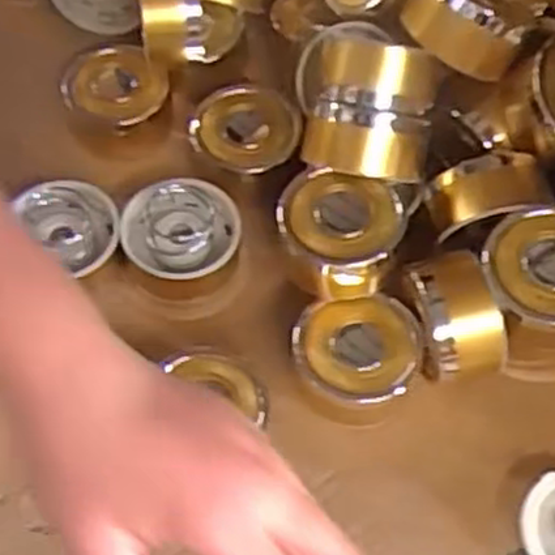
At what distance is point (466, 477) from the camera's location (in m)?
0.487

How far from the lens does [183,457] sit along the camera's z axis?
312 mm

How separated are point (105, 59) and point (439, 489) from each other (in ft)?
1.109

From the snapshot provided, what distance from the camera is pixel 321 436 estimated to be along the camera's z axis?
0.488 meters

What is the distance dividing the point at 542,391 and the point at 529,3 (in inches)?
8.41

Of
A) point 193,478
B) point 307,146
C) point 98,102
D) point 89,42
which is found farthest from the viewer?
point 89,42

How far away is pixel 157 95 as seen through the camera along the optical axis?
0.587m

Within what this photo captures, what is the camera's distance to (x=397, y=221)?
1.562ft

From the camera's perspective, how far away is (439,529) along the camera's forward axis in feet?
1.543

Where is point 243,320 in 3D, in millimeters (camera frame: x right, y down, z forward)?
(-20, 25, 535)

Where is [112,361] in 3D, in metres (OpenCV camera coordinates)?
(-0.059, 0.030, 0.328)

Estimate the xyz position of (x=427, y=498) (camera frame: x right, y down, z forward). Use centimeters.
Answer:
(7.7, 11.4, 47.9)

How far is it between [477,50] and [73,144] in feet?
0.841

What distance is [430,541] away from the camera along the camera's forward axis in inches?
18.35

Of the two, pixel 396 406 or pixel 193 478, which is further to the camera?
pixel 396 406

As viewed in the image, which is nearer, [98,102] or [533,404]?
[533,404]

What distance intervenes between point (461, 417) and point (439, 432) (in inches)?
0.62

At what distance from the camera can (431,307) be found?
480mm

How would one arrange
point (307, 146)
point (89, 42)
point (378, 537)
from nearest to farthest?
point (378, 537), point (307, 146), point (89, 42)

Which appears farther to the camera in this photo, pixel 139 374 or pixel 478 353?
pixel 478 353

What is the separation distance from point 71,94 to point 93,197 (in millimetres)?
87

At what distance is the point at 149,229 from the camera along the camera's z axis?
540 millimetres

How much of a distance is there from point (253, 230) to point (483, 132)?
144mm
